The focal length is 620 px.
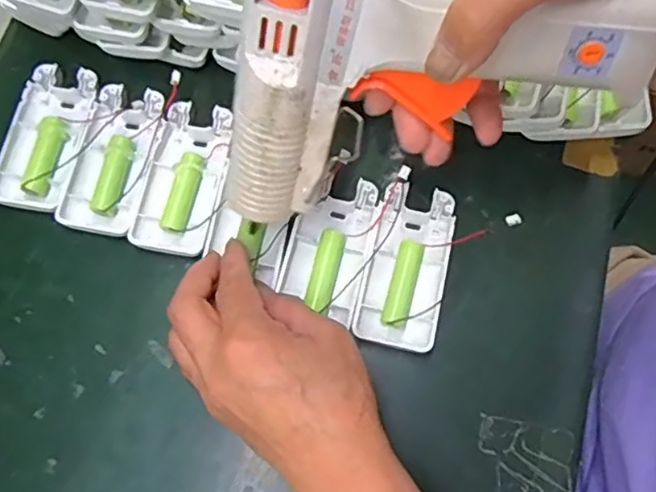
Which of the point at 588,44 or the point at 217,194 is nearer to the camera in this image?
the point at 588,44

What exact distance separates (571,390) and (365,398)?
0.130m

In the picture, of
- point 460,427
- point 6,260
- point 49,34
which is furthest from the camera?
point 49,34

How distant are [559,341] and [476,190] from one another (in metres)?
0.099

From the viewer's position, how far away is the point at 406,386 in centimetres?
33.9

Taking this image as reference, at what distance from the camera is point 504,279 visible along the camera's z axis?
1.166ft

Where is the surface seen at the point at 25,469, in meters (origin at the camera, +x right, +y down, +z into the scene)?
(-0.161, 0.119, 0.333)

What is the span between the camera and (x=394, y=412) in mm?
334

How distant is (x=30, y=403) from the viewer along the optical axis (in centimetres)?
34.3

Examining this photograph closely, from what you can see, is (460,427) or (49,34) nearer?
(460,427)

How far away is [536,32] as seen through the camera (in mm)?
230

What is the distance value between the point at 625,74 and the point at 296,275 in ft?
0.643

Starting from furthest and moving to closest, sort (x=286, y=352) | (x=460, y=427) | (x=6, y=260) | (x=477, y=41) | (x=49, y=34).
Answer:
(x=49, y=34)
(x=6, y=260)
(x=460, y=427)
(x=286, y=352)
(x=477, y=41)

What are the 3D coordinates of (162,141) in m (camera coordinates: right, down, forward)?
(-0.100, -0.063, 0.374)

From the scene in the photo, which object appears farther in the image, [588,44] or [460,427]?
[460,427]

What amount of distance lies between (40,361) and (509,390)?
26.2cm

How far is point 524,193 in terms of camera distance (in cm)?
37.4

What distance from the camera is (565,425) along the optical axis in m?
0.332

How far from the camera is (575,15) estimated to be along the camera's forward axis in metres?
0.224

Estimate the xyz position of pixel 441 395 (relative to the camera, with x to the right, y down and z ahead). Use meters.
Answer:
(0.062, 0.082, 0.338)

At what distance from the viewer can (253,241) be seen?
351 mm

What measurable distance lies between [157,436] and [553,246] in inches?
9.81

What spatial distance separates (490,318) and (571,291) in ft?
0.165
